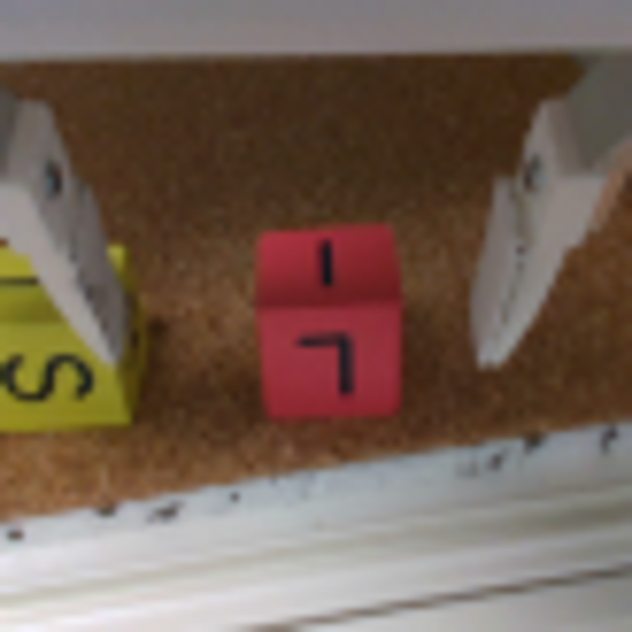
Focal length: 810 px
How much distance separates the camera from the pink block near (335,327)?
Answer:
approx. 17.6 cm
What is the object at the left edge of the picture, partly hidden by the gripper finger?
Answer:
It is a yellow block with black markings on it.
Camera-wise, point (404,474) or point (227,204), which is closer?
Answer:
point (404,474)
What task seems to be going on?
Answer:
Picking up a block
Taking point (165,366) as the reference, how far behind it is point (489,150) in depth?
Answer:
approx. 8.3 cm
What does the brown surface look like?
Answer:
It has a fine, speckled, cork-like texture.
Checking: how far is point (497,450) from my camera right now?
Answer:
approx. 19.1 cm
